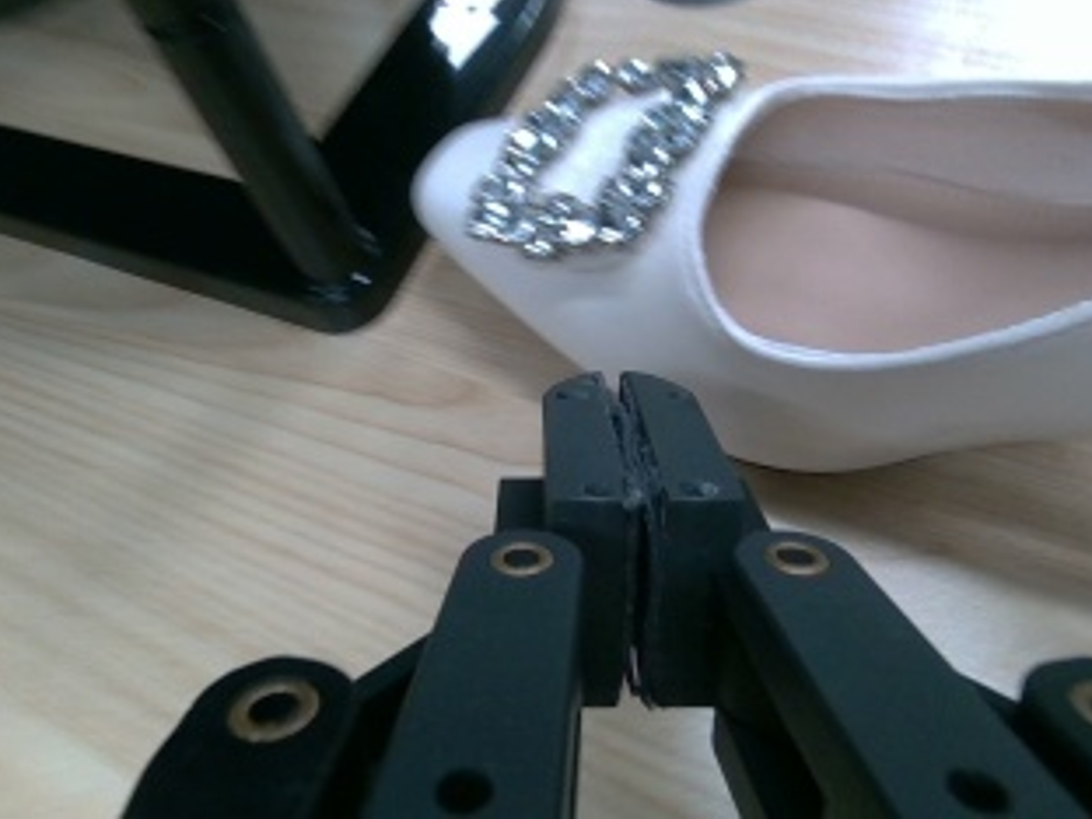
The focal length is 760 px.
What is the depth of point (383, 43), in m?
0.23
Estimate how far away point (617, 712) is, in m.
0.13
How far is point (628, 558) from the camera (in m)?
0.08
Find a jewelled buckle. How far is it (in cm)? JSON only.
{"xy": [533, 218], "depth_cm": 14.0}
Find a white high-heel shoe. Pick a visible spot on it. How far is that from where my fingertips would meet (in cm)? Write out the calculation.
Where the fingertips would meet: at (611, 442), depth ~ 11.2 cm
White high-heel shoe: at (925, 267), depth ~ 16.2 cm
Forward = object depth - fingertip depth = 16.2 - 11.2 = 5.0 cm
Right of the fingertips ~ 7.1 cm
Down from the fingertips ~ -3.5 cm
Total distance = sqrt(forward**2 + right**2 + down**2) = sqrt(5.0**2 + 7.1**2 + (-3.5)**2) = 9.4 cm
